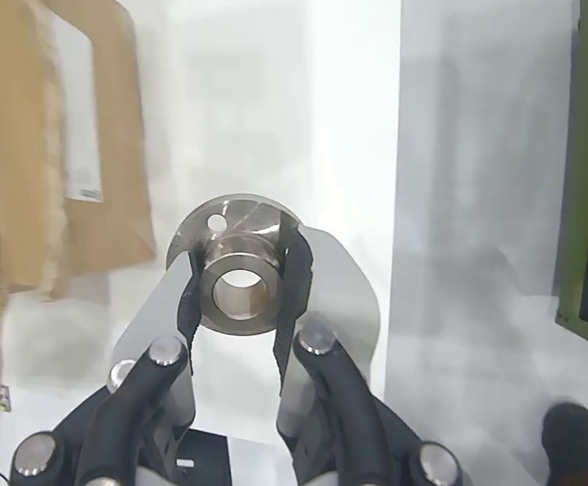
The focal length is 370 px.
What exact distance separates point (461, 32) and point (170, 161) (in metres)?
0.799

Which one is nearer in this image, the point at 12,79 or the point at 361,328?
the point at 361,328

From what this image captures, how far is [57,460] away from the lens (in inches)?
2.41

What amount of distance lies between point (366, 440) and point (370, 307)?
1.54 inches

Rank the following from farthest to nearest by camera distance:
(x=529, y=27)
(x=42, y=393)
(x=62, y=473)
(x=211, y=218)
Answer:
1. (x=529, y=27)
2. (x=42, y=393)
3. (x=211, y=218)
4. (x=62, y=473)

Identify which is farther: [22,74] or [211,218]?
[22,74]

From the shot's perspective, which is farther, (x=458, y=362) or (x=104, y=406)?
(x=458, y=362)

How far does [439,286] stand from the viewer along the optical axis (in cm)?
88.5

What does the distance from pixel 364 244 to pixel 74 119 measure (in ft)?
0.776

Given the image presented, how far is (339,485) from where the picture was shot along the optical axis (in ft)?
0.199

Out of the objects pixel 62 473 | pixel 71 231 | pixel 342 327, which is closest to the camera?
pixel 62 473

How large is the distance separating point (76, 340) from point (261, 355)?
0.214m

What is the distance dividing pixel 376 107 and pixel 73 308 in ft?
1.185

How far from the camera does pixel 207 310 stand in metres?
0.128

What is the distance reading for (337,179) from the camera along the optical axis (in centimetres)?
30.2

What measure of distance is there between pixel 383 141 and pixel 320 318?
229 millimetres

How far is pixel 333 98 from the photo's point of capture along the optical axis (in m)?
0.300

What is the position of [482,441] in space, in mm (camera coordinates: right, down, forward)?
(452, 476, 888)

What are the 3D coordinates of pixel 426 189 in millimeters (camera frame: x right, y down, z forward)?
(298, -124, 874)

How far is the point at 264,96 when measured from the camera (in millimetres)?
311

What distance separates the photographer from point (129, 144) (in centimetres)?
30.4

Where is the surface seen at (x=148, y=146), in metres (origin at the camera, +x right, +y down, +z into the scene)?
(-0.140, -0.093, 0.336)

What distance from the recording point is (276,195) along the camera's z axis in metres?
0.314
